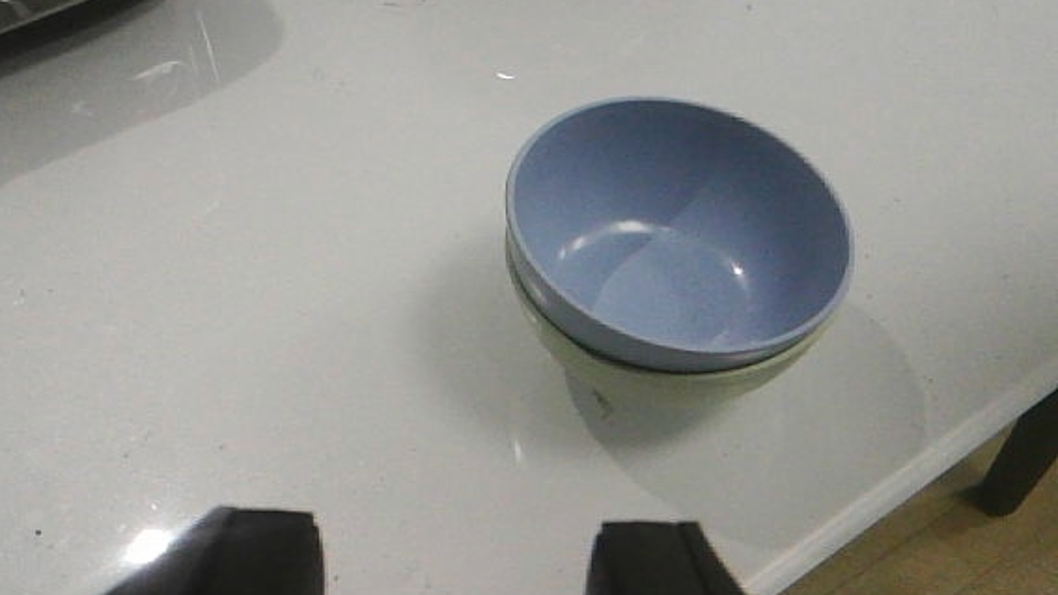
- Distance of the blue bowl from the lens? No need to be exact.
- 41 centimetres
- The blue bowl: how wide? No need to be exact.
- 13 centimetres
